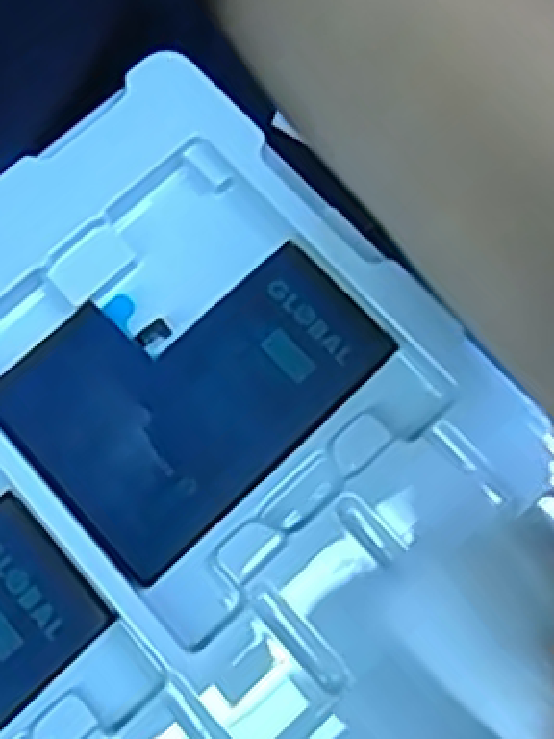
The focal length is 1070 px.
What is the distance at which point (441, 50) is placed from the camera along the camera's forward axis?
238mm

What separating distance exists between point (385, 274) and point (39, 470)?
105 millimetres

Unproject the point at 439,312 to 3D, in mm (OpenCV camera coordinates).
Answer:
(42, -15, 289)

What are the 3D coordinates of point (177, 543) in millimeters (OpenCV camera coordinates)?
(-25, 43, 278)

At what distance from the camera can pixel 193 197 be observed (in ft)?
0.991

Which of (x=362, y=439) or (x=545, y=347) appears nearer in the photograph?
(x=545, y=347)

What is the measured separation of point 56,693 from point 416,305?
13.3 centimetres

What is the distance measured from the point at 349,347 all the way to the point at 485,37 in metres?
0.090

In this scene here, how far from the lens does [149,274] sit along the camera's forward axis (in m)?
0.293

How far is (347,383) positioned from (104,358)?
0.212ft

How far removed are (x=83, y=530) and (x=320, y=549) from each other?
59 millimetres

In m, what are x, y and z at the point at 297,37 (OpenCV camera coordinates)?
(0.006, -0.093, 0.294)

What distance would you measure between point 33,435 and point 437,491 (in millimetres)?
104

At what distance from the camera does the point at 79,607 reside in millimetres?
273

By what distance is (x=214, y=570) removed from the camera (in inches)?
10.95

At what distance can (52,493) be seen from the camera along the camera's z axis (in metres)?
0.274

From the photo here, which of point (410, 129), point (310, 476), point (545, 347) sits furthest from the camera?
point (310, 476)

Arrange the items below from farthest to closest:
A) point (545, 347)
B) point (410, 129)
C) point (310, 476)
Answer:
point (310, 476), point (410, 129), point (545, 347)

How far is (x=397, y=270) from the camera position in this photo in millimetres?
293

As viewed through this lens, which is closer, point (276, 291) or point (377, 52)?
point (377, 52)

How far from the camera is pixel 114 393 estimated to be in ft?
0.935

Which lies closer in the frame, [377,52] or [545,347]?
[545,347]

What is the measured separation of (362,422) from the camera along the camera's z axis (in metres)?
0.288
